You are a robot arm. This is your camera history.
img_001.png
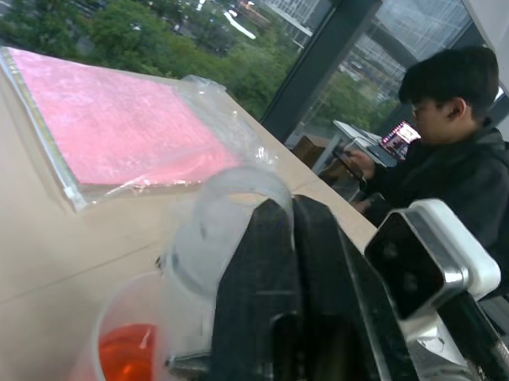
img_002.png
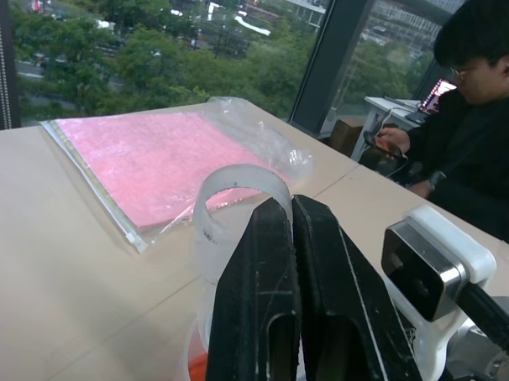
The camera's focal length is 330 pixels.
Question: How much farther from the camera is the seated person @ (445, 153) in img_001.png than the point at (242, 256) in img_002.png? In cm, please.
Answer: 80.4

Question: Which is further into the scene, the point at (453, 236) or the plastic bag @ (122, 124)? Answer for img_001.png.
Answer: plastic bag @ (122, 124)

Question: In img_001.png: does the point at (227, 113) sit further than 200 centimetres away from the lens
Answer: no

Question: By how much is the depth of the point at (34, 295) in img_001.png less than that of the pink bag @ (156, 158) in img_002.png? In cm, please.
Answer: 23.8

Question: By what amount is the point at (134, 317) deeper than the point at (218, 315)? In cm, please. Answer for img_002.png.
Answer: 24.2

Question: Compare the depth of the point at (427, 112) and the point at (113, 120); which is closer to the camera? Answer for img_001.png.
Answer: point at (113, 120)

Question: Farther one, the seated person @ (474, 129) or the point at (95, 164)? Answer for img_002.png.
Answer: seated person @ (474, 129)

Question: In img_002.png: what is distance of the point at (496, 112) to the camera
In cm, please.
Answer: 84.4

